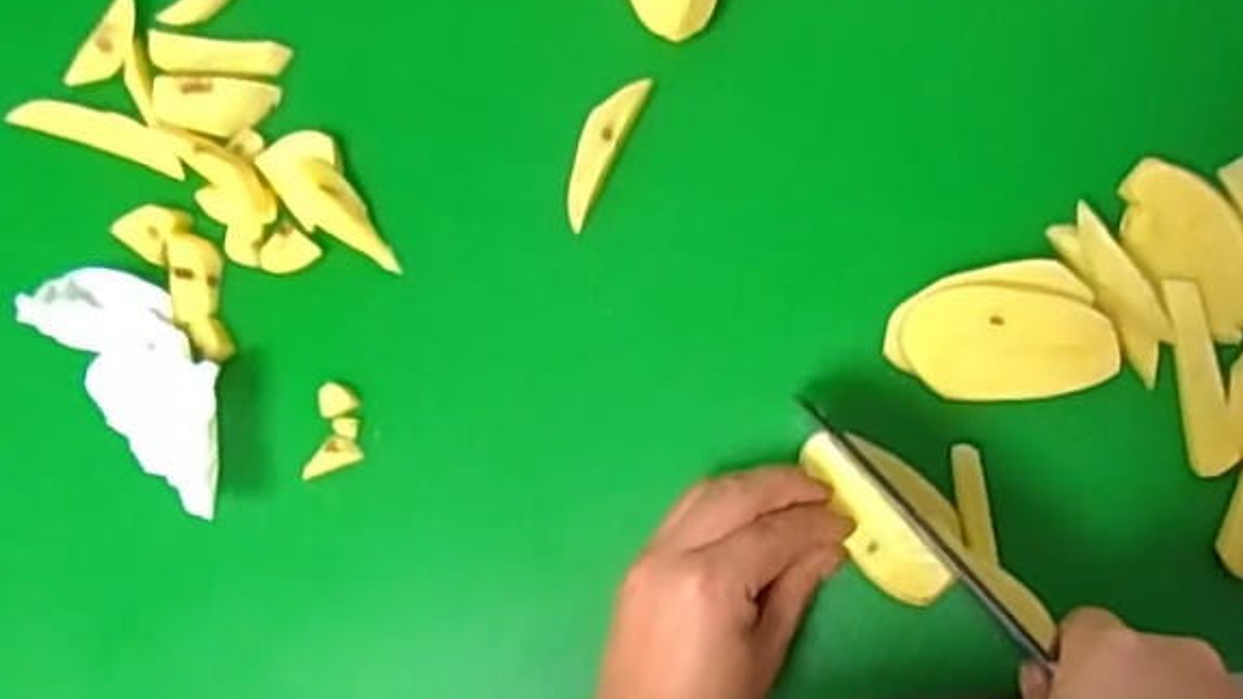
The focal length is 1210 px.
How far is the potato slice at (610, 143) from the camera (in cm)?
50.2
